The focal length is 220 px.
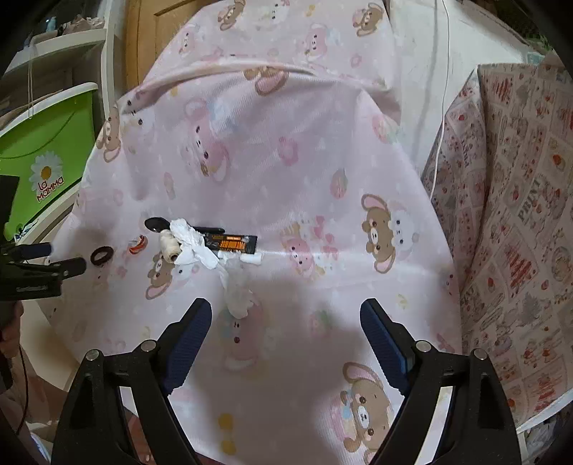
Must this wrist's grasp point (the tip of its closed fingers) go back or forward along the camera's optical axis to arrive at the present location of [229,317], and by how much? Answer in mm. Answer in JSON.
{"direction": "forward", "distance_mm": 63}

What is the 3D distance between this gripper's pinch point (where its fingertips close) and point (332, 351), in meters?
0.08

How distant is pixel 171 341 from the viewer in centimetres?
7.3

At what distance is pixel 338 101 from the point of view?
16.3 cm

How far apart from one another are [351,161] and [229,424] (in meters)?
0.26

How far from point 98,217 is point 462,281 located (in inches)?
22.15

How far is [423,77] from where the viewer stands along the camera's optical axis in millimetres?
233

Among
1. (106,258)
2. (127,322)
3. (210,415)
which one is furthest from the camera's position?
(106,258)

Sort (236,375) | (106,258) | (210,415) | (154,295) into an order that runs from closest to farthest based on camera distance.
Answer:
(210,415) → (236,375) → (154,295) → (106,258)

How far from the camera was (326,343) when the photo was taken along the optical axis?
0.18 m

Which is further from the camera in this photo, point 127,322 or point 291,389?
point 127,322

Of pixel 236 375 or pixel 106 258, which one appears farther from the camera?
pixel 106 258

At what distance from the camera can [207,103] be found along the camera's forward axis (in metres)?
0.17

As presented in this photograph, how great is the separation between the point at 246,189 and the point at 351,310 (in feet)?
0.53

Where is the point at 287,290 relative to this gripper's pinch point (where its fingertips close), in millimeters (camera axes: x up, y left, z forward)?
(-14, 1, 92)

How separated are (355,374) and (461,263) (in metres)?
0.24

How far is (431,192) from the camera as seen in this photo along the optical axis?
320 millimetres

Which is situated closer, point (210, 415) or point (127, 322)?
point (210, 415)

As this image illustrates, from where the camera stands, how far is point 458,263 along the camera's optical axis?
0.840ft

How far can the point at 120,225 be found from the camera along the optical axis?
0.26 metres

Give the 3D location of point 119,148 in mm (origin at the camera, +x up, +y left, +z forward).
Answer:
(132, 237, 225)

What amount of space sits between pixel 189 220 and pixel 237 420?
0.22 meters

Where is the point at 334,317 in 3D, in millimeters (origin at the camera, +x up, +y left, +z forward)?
(-73, -45, 198)

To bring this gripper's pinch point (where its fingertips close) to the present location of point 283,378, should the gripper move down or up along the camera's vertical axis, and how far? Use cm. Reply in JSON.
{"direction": "down", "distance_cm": 7.3}

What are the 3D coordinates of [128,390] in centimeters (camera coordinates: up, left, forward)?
(-13.0, 13.8, 11.9)

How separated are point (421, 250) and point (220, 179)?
0.795 feet

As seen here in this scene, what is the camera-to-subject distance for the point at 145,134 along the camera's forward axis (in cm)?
20.1
